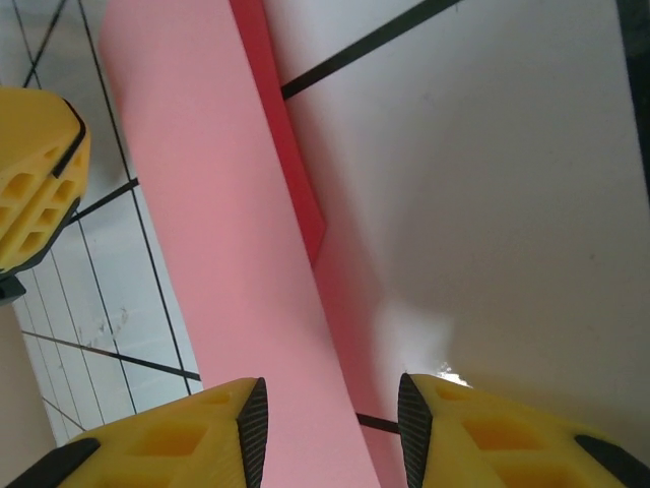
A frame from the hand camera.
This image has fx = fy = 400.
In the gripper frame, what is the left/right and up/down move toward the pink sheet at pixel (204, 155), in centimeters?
left: 4.6 centimeters, then up: 3.7 centimeters
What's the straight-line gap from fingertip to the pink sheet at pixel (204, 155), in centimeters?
~9.9 centimeters
